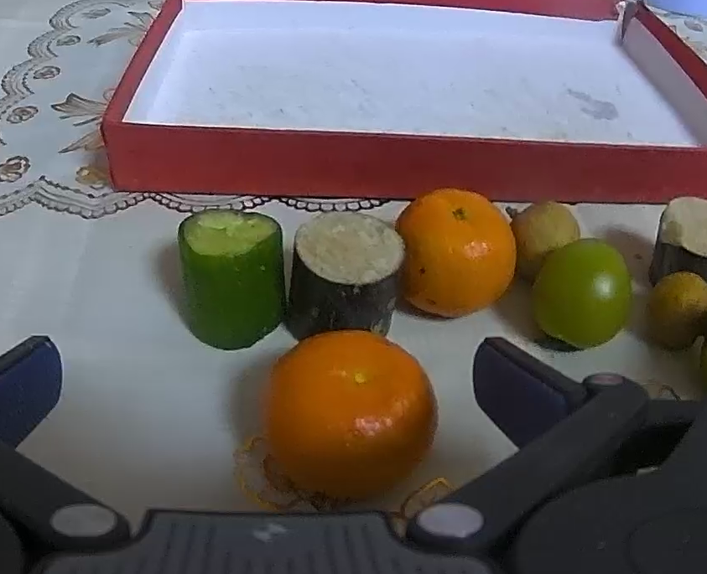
| far object the spot at 253,338 vs the red tray @ 438,167 | red tray @ 438,167 |
| camera depth of the spot at 276,459 (centimetres) | 16 |
| farther from viewpoint the spot at 45,28 vs the spot at 237,363 | spot at 45,28 |
| dist the red tray @ 438,167 to the spot at 573,502 (centimetres) | 19 |
| the spot at 573,502-the spot at 455,1 closer to camera | spot at 573,502 |
| camera depth of the spot at 254,355 (centimetres) | 20 |
